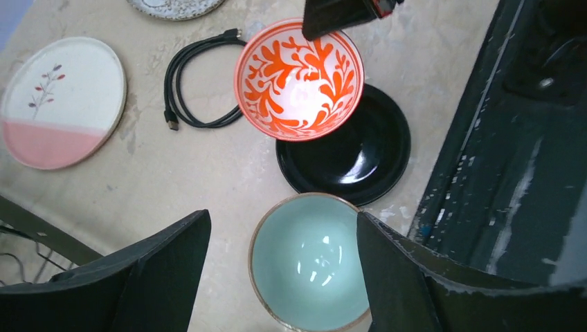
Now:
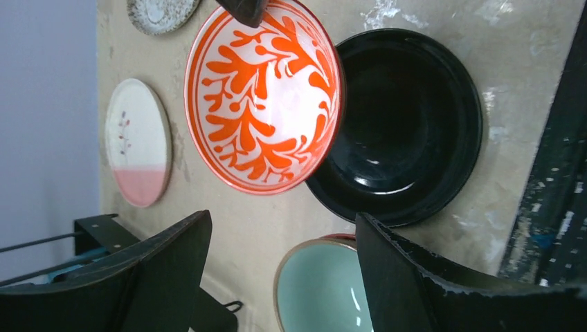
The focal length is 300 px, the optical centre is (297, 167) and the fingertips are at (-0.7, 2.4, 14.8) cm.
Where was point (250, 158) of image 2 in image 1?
[266, 120]
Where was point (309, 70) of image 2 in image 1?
[322, 82]
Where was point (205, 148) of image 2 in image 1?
[241, 99]
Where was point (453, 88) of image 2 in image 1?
[398, 128]
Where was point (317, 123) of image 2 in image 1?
[317, 115]
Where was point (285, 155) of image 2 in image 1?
[290, 128]
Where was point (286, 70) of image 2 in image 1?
[305, 76]
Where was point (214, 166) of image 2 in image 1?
[246, 112]
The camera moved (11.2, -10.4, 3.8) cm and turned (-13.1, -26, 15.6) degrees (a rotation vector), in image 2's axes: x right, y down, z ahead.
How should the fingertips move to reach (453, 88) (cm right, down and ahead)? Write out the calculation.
Same point in image 1: (398, 128)
Lens distortion: small
Without the rotation = (398, 128) rotated by (13.1, 26, -15.6) degrees = (576, -34)
Parallax in x = 576 − 453 = 123 px
Pixels from centre = 576 − 297 = 279 px
Depth = (focal length × move right − pixels from centre × move ahead) / parallax = (300 × 11.2 − 279 × 3.8) / 123 = (3360 − 1060.2) / 123 = 2299.8 / 123 = 18.7 cm
Right of the camera ≈ 9.9 cm
Down from the camera ≈ -4.9 cm
Offset = (right, down, depth) − fingertips = (9.9, -4.9, 18.7) − (-0.7, 2.4, 14.8) = (10.6, -7.3, 3.9) cm
Between the fingers? no
